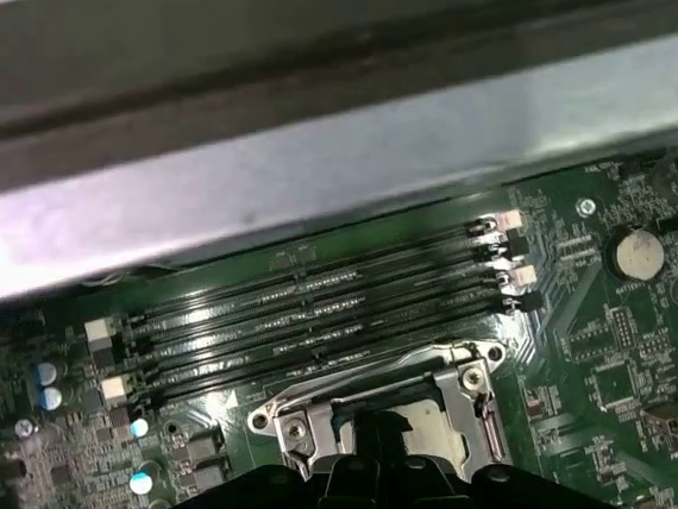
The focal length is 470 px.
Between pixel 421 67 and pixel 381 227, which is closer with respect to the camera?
pixel 421 67

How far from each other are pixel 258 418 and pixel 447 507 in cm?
10.5

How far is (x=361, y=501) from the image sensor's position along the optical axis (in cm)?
9.2

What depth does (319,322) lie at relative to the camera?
0.179 metres

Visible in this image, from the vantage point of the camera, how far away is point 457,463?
17.4cm

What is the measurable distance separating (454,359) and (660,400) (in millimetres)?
89

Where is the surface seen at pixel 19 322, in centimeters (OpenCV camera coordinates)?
(-11.8, 2.5, 17.5)

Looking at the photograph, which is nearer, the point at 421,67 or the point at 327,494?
the point at 421,67

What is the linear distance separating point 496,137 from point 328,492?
8.7 cm

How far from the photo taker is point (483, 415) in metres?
0.178

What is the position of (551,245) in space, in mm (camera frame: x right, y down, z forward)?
(85, -4, 187)

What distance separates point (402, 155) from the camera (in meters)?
0.033

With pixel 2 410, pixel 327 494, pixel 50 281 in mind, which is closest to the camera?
pixel 50 281

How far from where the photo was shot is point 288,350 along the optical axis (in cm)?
17.9

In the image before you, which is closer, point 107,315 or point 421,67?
point 421,67

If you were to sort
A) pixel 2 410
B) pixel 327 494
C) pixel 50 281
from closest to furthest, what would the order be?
pixel 50 281
pixel 327 494
pixel 2 410

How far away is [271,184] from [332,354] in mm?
153

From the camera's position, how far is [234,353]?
177 mm

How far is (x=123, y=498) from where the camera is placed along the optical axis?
175 mm

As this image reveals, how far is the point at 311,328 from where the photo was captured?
17.9cm

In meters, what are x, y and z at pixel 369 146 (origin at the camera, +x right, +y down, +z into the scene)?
(0.002, -0.008, 0.033)

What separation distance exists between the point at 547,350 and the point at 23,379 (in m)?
0.200

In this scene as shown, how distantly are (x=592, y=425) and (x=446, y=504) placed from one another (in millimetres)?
128
